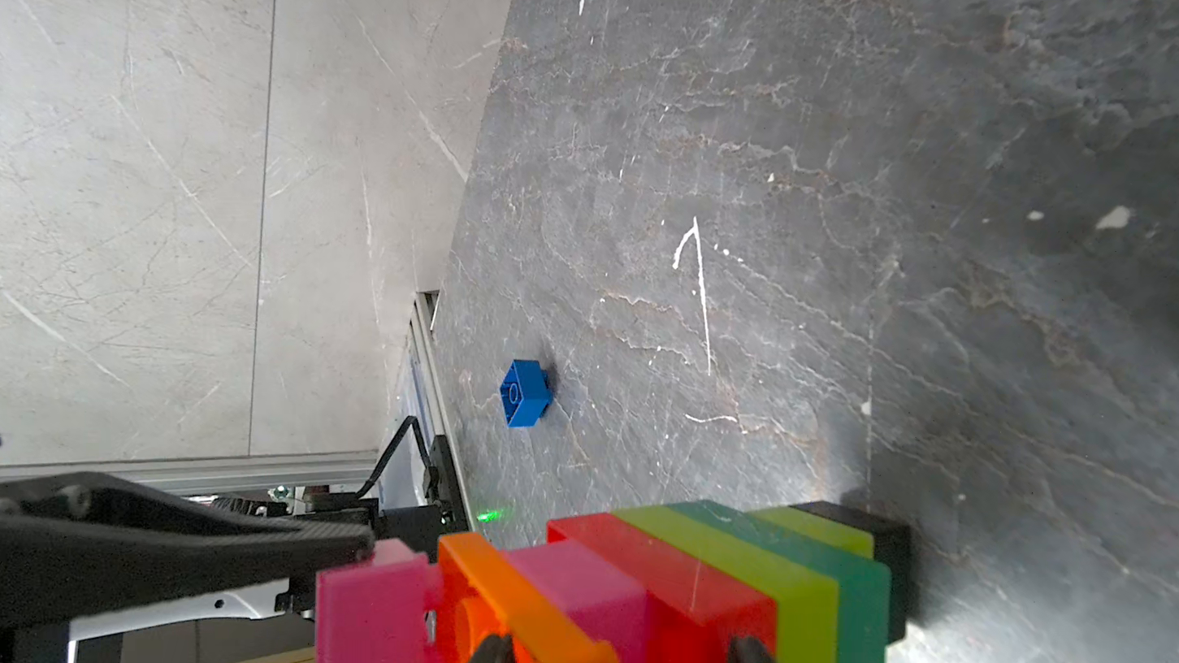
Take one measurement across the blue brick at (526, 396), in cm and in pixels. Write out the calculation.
Real span: about 4.3 cm
Opposite edges: (526, 360), (526, 427)
Span in pixels = 427 - 360 = 67 px
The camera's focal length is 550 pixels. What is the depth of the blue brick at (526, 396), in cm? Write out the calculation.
Depth = focal length * real span / span in pixels = 550 * 4.3 / 67 = 35.3 cm
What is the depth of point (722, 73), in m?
0.244
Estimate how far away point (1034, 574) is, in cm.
13.9
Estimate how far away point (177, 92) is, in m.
0.493
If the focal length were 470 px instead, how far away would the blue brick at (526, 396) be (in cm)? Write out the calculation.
Depth = focal length * real span / span in pixels = 470 * 4.3 / 67 = 30.2 cm
